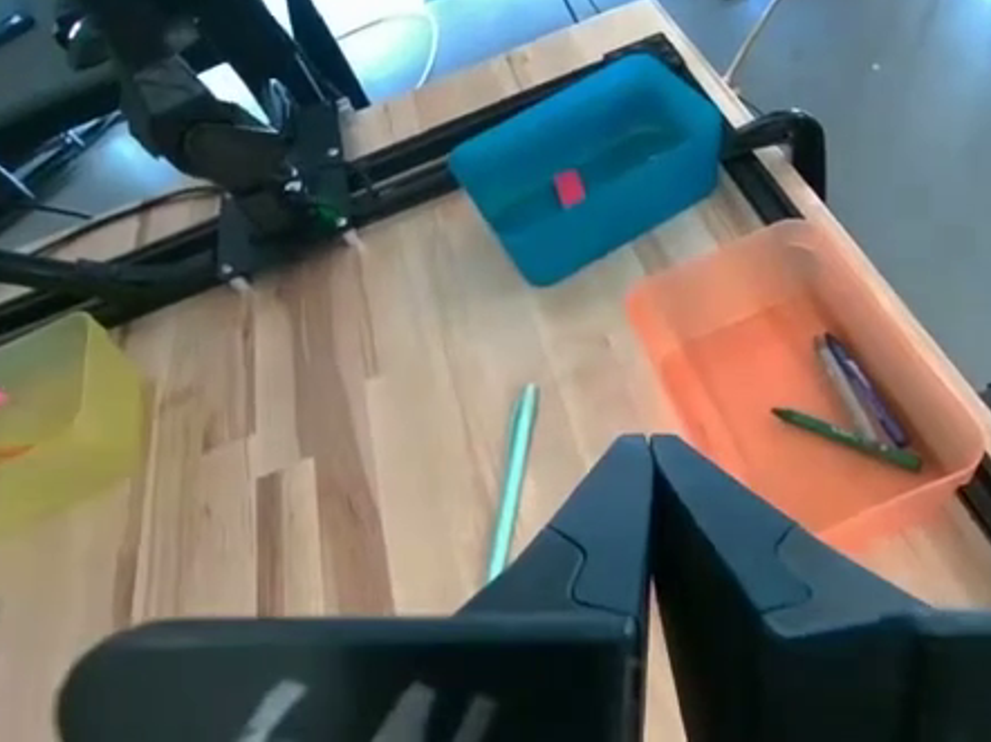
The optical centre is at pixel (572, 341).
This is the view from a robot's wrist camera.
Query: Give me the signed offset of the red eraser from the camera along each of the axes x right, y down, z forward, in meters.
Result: (-0.019, -0.136, 0.614)
